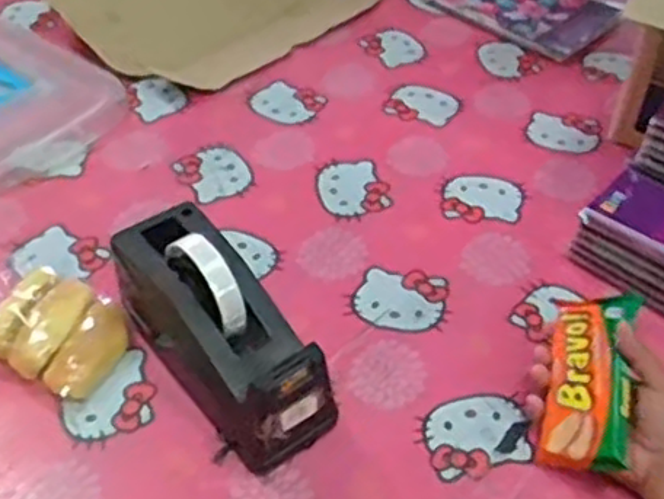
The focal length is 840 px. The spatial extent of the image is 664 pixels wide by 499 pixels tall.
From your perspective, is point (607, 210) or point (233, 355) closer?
point (233, 355)

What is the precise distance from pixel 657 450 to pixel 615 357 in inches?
2.81

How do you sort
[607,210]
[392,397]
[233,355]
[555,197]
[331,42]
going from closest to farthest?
[233,355]
[392,397]
[607,210]
[555,197]
[331,42]

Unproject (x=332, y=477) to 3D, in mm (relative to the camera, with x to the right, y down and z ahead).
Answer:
(1, 168, 620)

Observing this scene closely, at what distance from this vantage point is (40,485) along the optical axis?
0.61 metres

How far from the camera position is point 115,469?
62.2cm

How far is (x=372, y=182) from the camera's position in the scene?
2.812 feet

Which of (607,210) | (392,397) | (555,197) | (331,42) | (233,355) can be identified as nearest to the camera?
(233,355)

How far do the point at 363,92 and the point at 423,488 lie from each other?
1.651ft

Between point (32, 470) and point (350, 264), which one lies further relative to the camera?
point (350, 264)

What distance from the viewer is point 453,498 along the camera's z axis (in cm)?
61.3

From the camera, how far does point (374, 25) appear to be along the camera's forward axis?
3.575 feet

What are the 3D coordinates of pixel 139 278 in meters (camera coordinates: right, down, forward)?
(-0.147, 0.022, 0.645)

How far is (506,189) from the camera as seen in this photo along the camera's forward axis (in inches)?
33.68

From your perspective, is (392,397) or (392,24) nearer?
(392,397)

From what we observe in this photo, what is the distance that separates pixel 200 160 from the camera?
874 mm

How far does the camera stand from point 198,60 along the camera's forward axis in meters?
1.03

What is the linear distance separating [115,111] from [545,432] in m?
0.56

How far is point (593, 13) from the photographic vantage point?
109.4cm

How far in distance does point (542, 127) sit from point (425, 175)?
15.9cm

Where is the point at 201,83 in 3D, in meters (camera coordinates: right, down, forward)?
(-0.157, -0.200, 1.018)

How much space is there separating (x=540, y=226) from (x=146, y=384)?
0.41 m

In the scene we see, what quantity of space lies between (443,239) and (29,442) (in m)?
0.40
